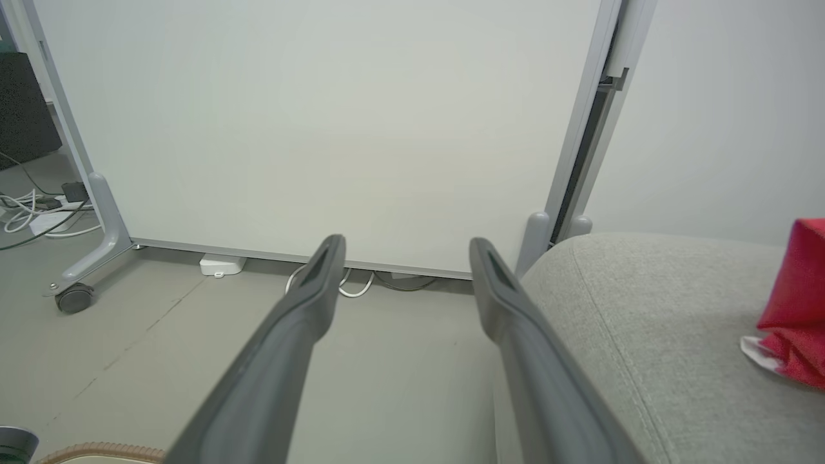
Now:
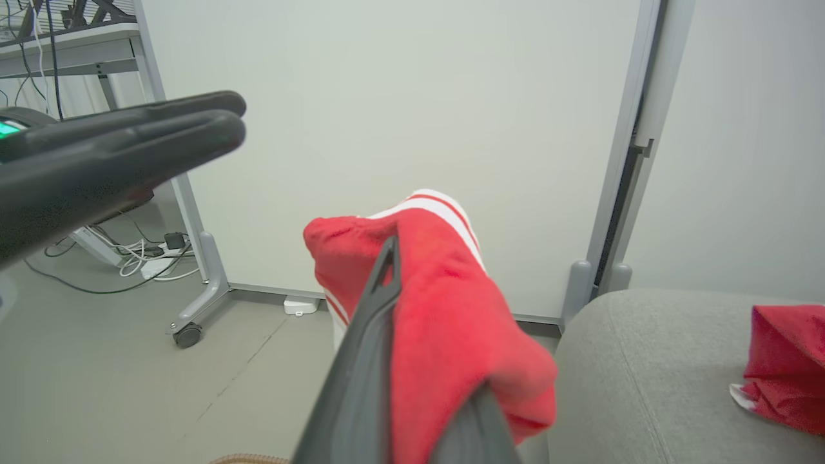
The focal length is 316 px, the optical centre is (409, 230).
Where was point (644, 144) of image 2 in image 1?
[618, 74]
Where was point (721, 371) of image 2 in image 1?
[724, 321]
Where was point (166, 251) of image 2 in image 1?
[64, 204]
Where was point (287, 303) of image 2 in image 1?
[205, 262]
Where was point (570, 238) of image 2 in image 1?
[529, 186]
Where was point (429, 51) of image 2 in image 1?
out of view
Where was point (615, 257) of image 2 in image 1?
[576, 209]
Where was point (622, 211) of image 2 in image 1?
[587, 155]
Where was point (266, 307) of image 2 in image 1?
[180, 267]
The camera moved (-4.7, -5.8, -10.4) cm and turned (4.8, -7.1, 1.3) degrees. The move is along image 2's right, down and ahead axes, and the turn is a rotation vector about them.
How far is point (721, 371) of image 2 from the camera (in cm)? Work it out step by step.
Match in image 1: (724, 321)
Lens distortion: too large to triangulate
Depth ≈ 27.9 cm
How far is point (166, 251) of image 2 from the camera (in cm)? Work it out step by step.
Match in image 1: (64, 204)
Lens distortion: too large to triangulate
Depth ≈ 125.1 cm
